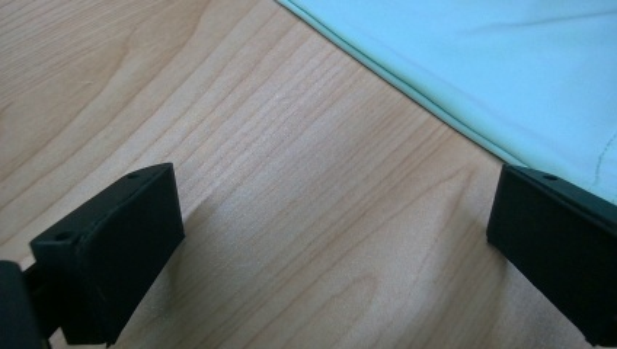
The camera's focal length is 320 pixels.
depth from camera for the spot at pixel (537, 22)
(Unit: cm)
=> 12.9 cm
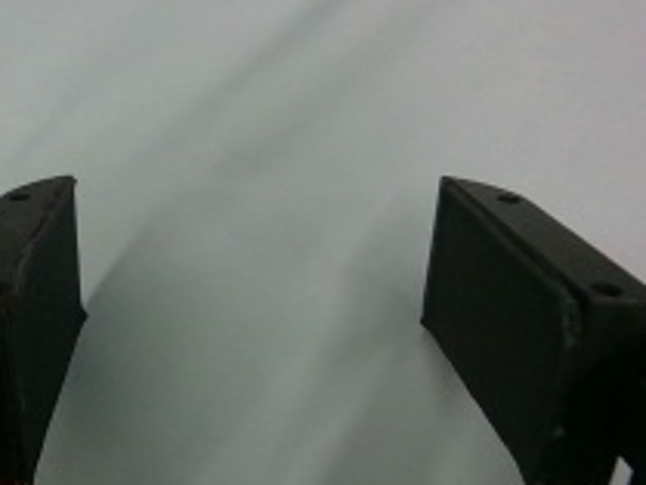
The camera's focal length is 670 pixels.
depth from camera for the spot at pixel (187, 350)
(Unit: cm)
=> 10.4 cm
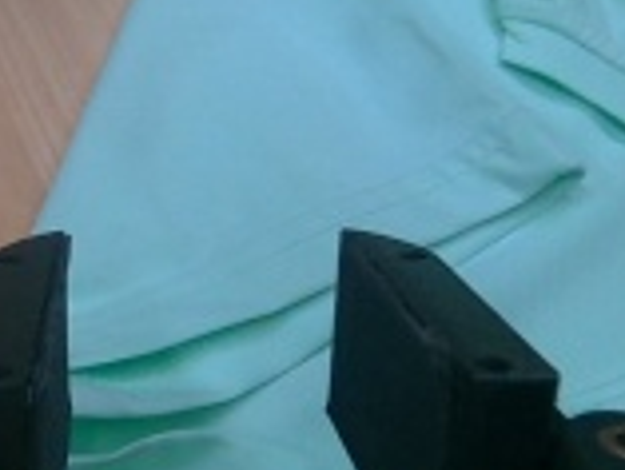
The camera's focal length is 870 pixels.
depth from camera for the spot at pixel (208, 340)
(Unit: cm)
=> 17.2 cm
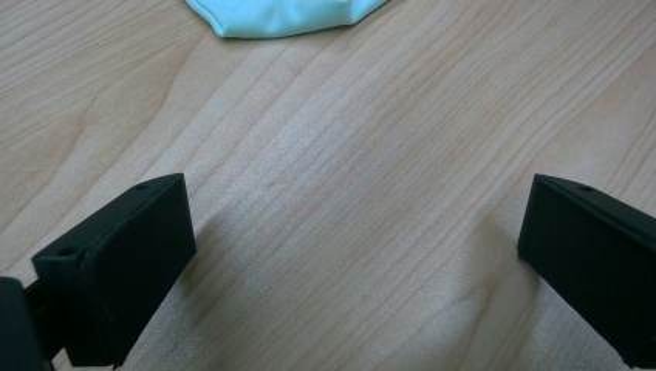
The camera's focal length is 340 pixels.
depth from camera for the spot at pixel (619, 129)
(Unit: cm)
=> 11.0 cm
